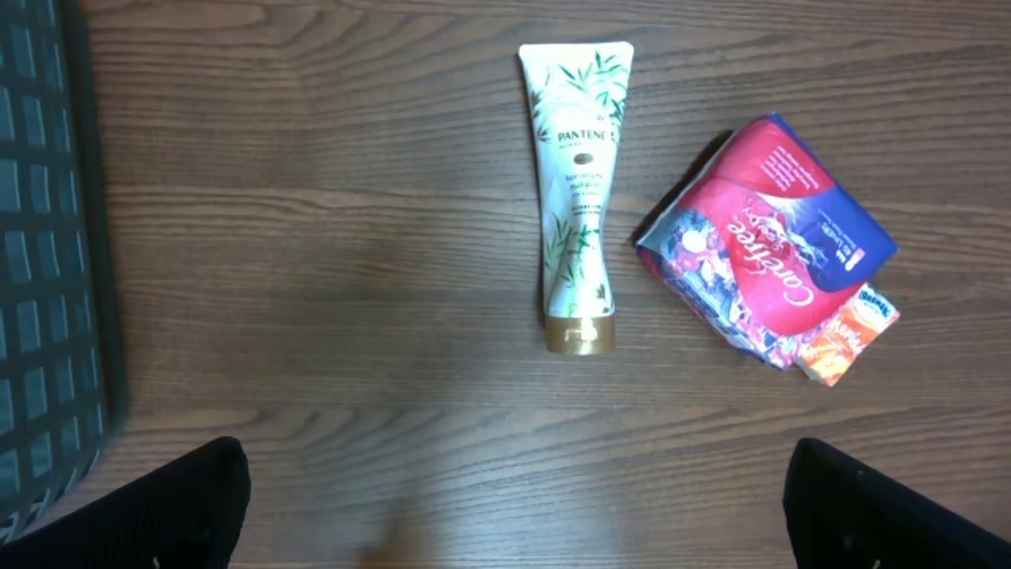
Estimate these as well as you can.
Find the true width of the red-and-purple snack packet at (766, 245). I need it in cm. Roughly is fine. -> around 12 centimetres
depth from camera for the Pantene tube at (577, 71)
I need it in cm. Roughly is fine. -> around 34 centimetres
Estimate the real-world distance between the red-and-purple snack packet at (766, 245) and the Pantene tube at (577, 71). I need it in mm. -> around 168 millimetres
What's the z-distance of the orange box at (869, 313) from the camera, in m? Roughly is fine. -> around 0.36 metres
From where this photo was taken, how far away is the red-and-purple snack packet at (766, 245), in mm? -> around 324 millimetres
